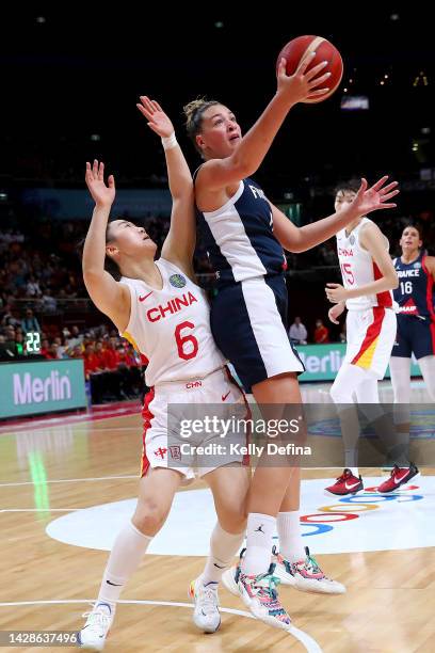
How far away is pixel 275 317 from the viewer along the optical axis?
3715 mm

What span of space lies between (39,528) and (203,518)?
105 centimetres

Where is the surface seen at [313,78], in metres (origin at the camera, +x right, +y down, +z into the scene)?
(0.36, -0.92, 3.41)

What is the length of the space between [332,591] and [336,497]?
8.23 ft

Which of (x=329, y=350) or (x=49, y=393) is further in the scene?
(x=329, y=350)

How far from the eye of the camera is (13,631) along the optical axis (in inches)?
142

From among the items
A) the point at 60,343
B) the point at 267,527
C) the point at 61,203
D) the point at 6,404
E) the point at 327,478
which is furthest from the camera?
the point at 61,203

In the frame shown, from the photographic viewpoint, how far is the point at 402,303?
24.9 ft

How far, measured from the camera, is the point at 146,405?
375 centimetres

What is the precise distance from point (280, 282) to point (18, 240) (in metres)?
19.8

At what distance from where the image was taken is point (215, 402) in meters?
3.69

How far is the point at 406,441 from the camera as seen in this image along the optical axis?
692 cm

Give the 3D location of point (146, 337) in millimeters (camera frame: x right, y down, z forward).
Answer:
(-288, 45, 3744)

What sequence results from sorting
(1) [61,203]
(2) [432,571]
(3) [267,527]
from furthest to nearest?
(1) [61,203] > (2) [432,571] > (3) [267,527]

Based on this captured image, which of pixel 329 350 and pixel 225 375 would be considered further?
pixel 329 350

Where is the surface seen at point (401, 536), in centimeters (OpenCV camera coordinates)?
(101, 115, 508)

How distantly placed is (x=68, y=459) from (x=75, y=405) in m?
5.68

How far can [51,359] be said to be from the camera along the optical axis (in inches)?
580

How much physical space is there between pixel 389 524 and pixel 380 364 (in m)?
1.24

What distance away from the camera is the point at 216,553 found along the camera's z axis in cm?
369

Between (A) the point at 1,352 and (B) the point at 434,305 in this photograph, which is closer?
(B) the point at 434,305

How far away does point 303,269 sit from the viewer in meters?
25.7

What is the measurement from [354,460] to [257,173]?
20.9 meters
